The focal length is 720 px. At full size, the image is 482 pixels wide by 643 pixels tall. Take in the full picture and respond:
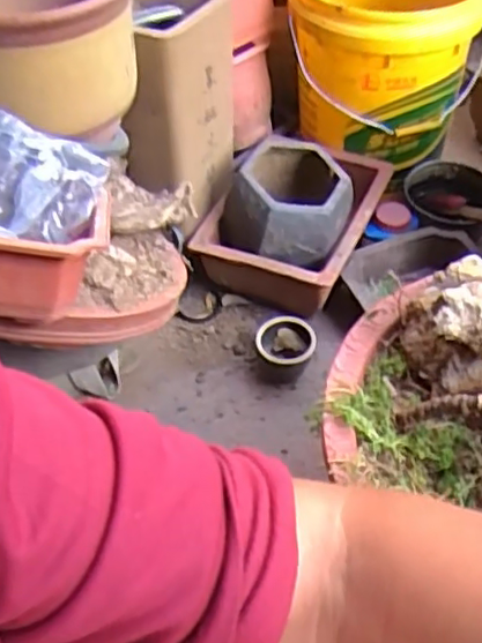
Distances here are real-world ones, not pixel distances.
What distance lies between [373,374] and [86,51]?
484 millimetres

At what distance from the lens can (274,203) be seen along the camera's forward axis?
41.11 inches

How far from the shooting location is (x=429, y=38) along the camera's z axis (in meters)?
1.050

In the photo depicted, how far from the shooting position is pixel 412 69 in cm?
107.5

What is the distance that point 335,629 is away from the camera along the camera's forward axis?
28.1 cm

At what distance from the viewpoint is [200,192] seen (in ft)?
3.663

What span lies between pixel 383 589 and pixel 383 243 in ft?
2.958

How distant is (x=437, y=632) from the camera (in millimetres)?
259

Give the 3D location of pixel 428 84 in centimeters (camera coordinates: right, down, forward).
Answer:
(28.6, -36.0, 108.9)

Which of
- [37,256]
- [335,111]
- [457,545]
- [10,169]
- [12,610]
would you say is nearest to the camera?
[12,610]

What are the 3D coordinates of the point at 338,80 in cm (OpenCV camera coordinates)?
(15.2, -37.6, 112.3)

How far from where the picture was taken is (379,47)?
1.081m

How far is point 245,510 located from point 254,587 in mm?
28

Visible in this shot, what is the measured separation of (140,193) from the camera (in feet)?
3.197

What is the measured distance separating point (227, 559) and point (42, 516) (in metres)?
0.068

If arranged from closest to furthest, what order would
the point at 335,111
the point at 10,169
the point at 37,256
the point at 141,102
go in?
the point at 37,256, the point at 10,169, the point at 141,102, the point at 335,111

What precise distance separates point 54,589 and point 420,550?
0.440 feet

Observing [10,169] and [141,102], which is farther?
[141,102]

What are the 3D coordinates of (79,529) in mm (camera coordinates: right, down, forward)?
(-52, 68, 234)

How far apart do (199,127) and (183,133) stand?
2.5 centimetres

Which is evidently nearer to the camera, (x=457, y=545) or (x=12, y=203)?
(x=457, y=545)

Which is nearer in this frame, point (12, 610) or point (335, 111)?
point (12, 610)

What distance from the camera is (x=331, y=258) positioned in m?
1.054
